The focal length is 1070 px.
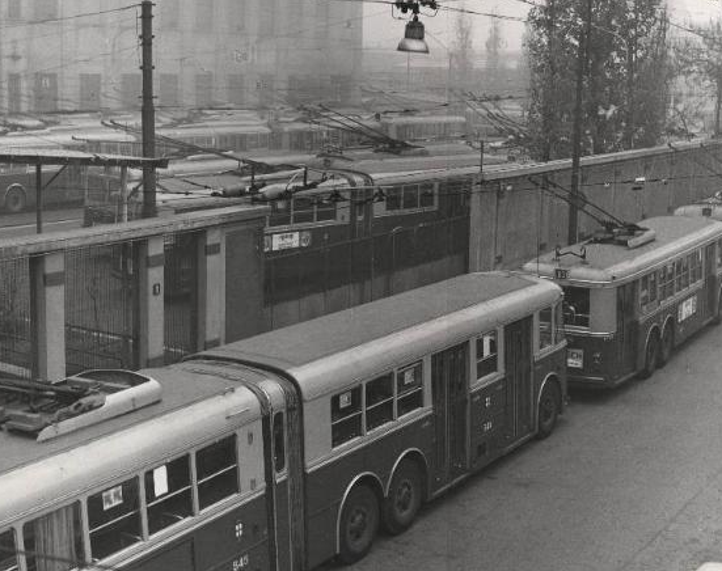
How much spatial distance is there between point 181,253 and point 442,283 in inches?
126

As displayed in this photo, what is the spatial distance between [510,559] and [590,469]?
266cm

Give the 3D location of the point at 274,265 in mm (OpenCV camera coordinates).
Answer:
(-1161, -273, 14402)

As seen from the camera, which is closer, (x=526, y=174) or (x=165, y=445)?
(x=165, y=445)

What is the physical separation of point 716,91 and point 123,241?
2467 cm

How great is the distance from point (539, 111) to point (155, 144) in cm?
1490

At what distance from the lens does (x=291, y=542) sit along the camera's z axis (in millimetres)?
8083

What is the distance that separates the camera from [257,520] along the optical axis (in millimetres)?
7719

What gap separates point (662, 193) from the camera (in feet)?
91.9

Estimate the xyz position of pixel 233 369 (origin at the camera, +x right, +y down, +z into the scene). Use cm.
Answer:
(-99, 66, 835)

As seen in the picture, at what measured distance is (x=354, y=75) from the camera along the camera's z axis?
14212 millimetres

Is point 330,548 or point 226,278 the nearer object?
point 330,548

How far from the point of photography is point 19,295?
11.1 meters

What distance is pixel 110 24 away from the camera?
37.0ft

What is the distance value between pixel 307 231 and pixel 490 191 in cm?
462

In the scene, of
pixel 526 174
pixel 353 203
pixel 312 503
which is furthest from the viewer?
pixel 526 174

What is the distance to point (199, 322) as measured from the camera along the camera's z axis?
13.1m

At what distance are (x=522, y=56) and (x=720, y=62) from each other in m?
8.83

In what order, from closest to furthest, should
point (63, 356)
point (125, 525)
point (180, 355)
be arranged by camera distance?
point (125, 525) → point (63, 356) → point (180, 355)

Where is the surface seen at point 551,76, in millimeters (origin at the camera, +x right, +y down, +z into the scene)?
(4526, -4978, 25585)

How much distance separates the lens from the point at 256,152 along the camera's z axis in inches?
564

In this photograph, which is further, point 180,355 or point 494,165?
point 494,165

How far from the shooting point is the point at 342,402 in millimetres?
8702
